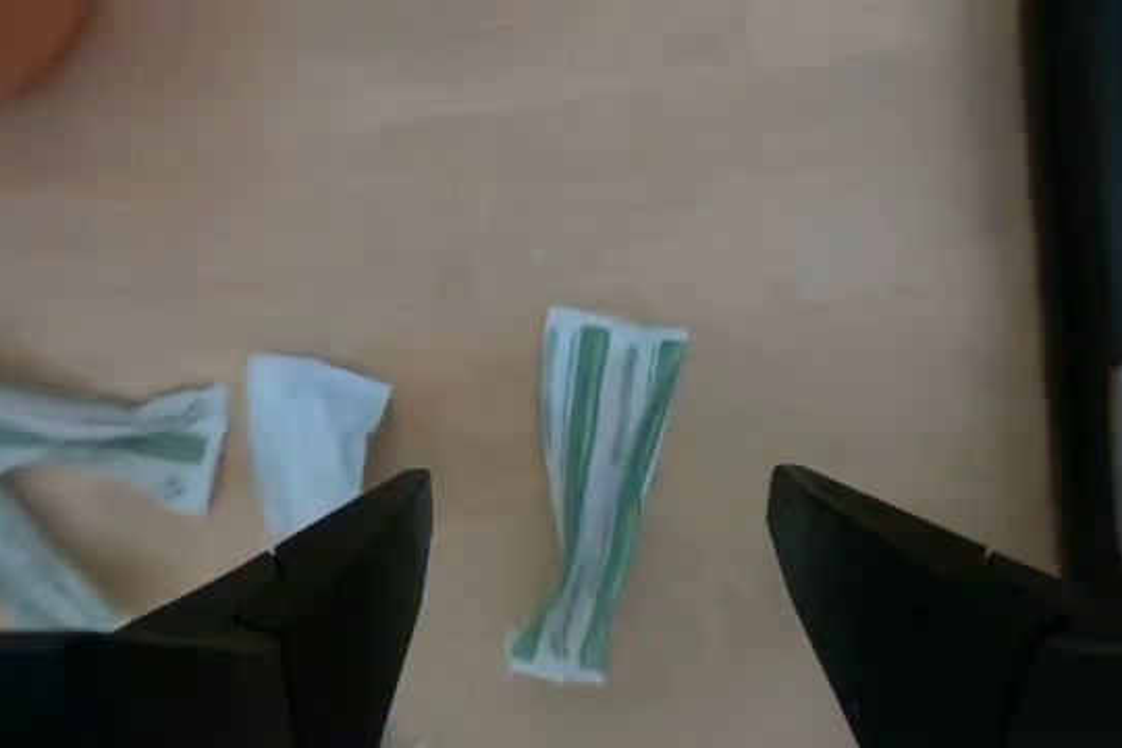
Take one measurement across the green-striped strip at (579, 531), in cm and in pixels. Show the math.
Physical size ≈ 9.2 cm
Edges: (552, 680), (619, 321)
Size in pixels = √((619 − 552)² + (680 − 321)²) = 365 px
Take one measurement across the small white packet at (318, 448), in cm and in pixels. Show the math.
Physical size ≈ 2.9 cm
Edges: (252, 448), (368, 448)
Size in pixels = 368 − 252 = 116 px
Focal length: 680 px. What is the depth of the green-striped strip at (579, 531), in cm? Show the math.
Depth = focal length × physical size / size in pixels = 680 × 9.2 / 365 = 17.1 cm
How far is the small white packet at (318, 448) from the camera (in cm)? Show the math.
Depth = focal length × physical size / size in pixels = 680 × 2.9 / 116 = 17.0 cm
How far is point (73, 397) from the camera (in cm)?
16.4
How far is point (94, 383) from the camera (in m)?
0.164
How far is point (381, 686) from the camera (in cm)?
8.3
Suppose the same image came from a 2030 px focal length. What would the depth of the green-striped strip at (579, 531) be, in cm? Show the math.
Depth = focal length × physical size / size in pixels = 2030 × 9.2 / 365 = 51.2 cm
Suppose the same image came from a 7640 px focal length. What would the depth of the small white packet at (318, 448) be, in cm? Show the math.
Depth = focal length × physical size / size in pixels = 7640 × 2.9 / 116 = 191.0 cm
